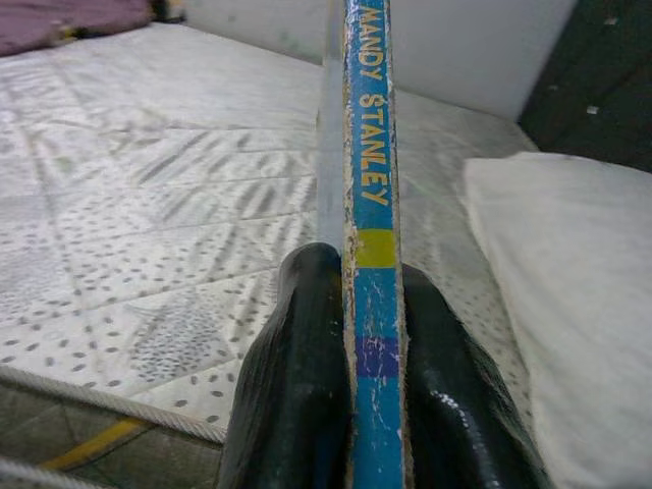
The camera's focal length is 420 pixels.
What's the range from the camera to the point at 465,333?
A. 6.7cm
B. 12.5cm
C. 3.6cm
A.
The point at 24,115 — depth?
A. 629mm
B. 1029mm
A.
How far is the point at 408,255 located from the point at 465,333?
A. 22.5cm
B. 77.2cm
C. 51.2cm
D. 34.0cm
C.
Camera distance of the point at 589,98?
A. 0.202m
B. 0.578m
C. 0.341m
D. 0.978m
D.
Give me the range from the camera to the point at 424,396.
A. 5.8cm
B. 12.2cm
A.
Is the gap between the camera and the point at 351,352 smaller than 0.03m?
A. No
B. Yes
A.
